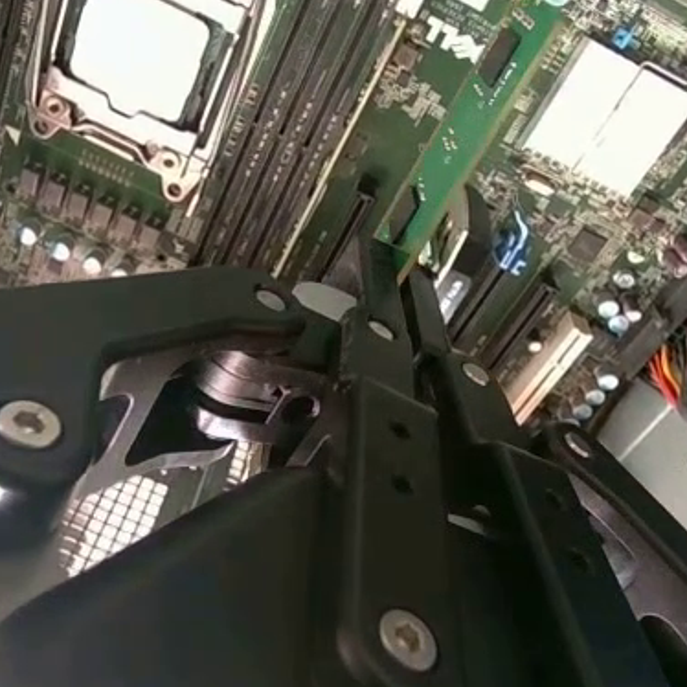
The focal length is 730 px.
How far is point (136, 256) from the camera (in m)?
0.308
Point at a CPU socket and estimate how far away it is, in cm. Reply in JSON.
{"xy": [155, 22], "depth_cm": 25.1}
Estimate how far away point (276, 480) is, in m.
0.088
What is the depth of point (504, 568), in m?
0.090
